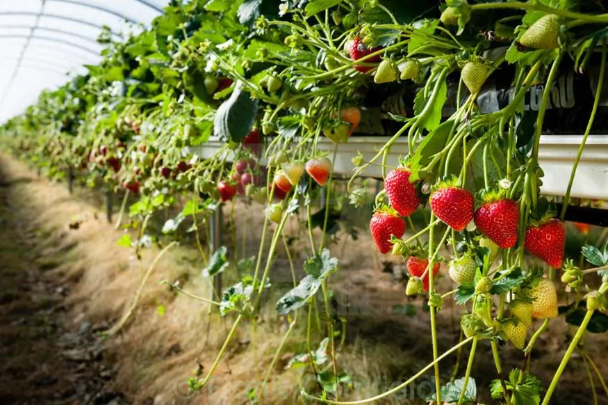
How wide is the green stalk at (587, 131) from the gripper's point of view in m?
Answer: 0.003
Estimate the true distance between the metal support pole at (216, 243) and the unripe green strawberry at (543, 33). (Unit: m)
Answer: 1.510
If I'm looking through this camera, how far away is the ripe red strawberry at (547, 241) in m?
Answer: 0.657
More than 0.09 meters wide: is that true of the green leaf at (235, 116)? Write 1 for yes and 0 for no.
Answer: 0
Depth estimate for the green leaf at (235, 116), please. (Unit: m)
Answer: 1.033
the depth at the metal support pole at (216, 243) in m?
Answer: 2.048
